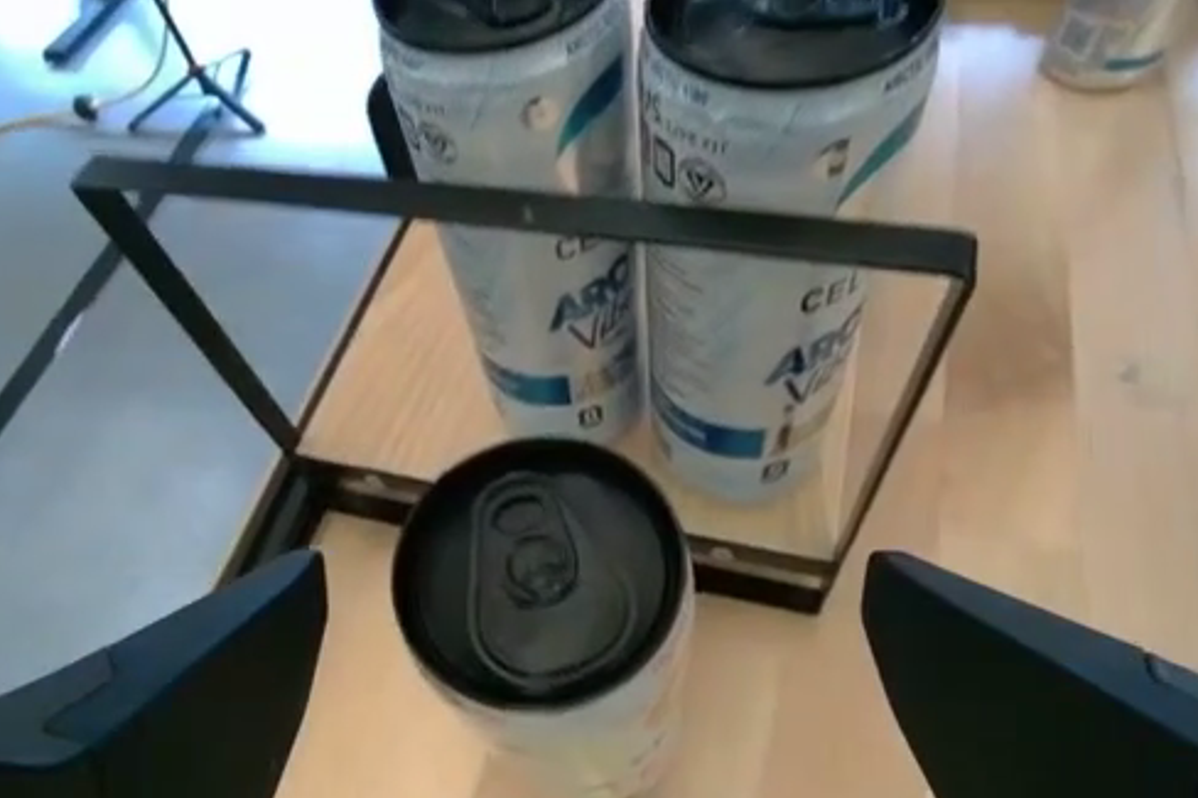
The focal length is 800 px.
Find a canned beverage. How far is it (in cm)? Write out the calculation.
Location: (541, 570)
Edge pixels: (466, 718), (668, 507)
Size in the image = √((668 - 466)² + (718 - 507)²) = 292 px
True size ≈ 5.2 cm
Depth = focal length · true size / size in the image = 800 · 5.2 / 292 = 14.2 cm
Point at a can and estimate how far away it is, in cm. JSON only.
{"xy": [1113, 35], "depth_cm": 37.6}
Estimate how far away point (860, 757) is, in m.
0.255
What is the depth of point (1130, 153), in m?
0.372
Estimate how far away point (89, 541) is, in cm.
144.3
